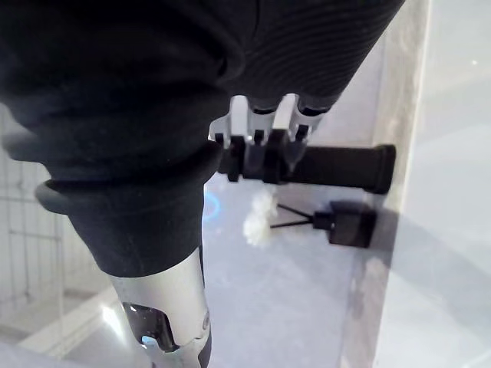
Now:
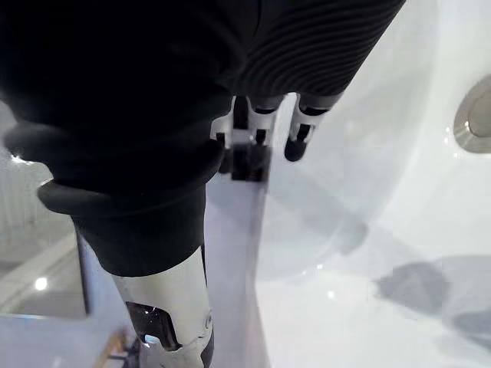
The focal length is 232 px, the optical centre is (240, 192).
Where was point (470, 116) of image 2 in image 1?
out of view
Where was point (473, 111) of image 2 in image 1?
out of view
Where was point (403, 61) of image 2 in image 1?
out of view
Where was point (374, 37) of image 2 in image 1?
on the gripper
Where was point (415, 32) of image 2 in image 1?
out of view
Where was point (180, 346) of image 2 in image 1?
on the gripper
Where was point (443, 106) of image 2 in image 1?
out of view
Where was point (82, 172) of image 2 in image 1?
on the gripper
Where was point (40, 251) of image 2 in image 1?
hidden
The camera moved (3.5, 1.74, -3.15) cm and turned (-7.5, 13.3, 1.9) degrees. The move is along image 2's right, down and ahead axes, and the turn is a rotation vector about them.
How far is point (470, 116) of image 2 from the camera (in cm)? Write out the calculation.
Match in image 1: out of view, so can't triangulate
Estimated depth ≈ 17.0 cm
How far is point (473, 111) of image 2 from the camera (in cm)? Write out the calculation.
Match in image 1: out of view, so can't triangulate
Estimated depth ≈ 16.7 cm
